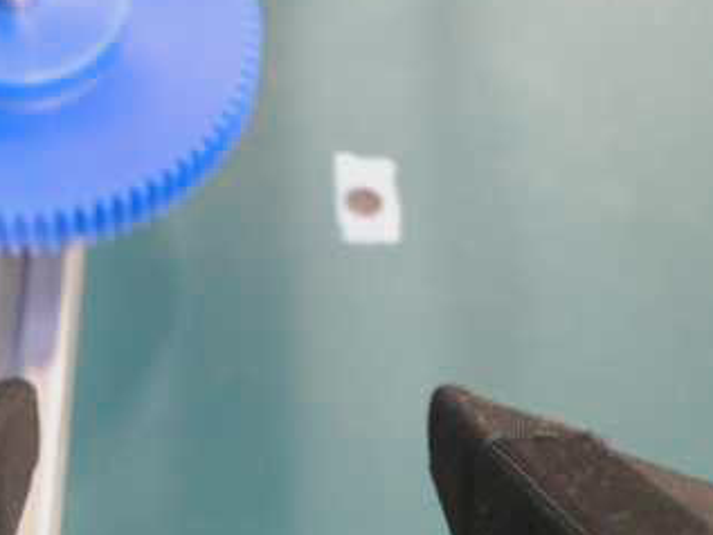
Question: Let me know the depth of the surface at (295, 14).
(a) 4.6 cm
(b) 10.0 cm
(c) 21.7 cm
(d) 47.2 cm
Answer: (d) 47.2 cm

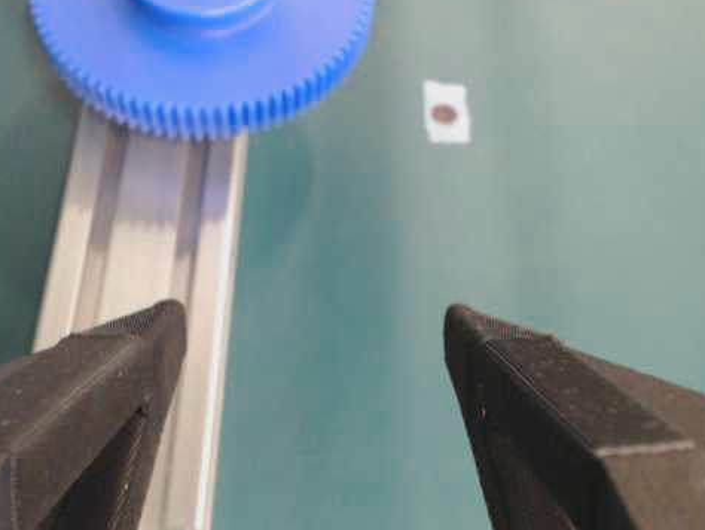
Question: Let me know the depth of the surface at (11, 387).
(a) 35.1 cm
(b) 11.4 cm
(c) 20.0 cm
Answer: (b) 11.4 cm

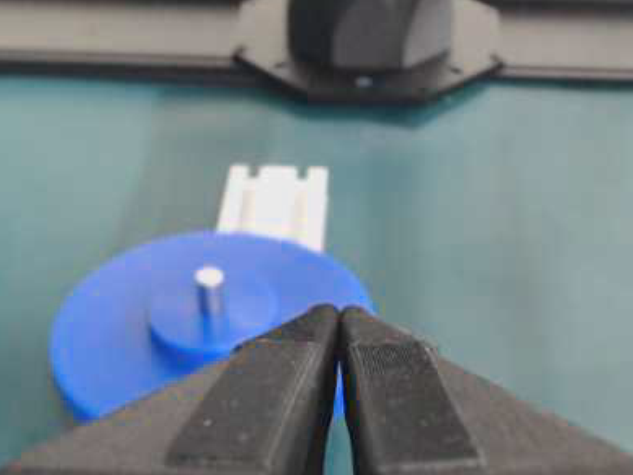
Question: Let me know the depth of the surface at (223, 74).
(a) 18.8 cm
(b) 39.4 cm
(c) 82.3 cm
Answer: (c) 82.3 cm

